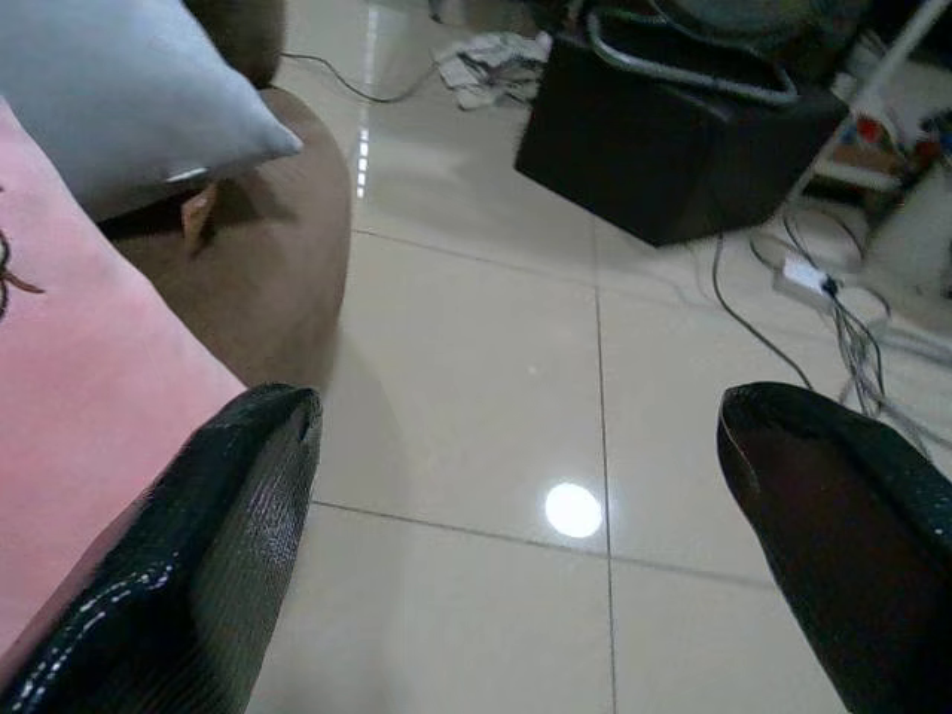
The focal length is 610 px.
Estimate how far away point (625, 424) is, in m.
1.026
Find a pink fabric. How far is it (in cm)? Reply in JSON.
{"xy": [107, 383], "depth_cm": 25.5}
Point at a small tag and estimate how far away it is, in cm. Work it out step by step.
Position in the image: (197, 208)
Edges: (186, 251), (202, 190)
Span in pixels = √((202 − 186)² + (251 − 190)²) = 63 px
True span ≈ 5.6 cm
Distance from the camera = focal length × true span ÷ span in pixels = 610 × 5.6 ÷ 63 = 54.2 cm
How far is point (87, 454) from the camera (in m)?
0.240
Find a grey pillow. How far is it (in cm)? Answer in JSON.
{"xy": [121, 85], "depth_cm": 45.1}
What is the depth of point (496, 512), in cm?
89.1
